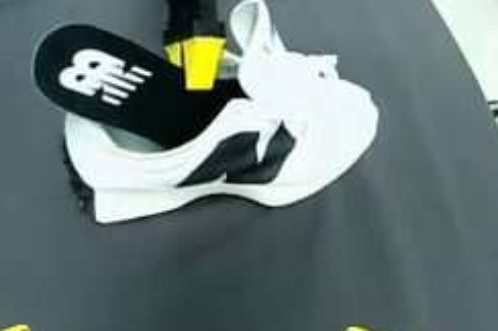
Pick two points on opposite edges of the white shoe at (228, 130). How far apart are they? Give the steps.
True span ≈ 25.3 cm
Edge pixels: (94, 217), (334, 62)
Span in the image = sqrt((334 - 94)^2 + (217 - 62)^2) = 286 px
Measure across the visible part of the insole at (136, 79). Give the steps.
True span ≈ 5.9 cm
Edge pixels: (117, 128), (148, 50)
Span in the image = sqrt((148 - 117)^2 + (128 - 50)^2) = 84 px
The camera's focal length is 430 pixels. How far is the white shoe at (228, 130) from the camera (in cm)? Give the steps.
Distance from the camera = focal length * true span / span in the image = 430 * 25.3 / 286 = 38.0 cm
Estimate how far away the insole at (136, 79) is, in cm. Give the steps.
Distance from the camera = focal length * true span / span in the image = 430 * 5.9 / 84 = 30.2 cm
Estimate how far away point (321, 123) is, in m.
0.36
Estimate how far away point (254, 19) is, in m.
0.30
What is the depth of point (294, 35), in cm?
49.8
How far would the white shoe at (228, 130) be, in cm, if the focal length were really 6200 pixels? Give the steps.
Distance from the camera = focal length * true span / span in the image = 6200 * 25.3 / 286 = 548.5 cm
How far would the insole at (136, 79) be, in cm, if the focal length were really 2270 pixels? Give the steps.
Distance from the camera = focal length * true span / span in the image = 2270 * 5.9 / 84 = 159.4 cm
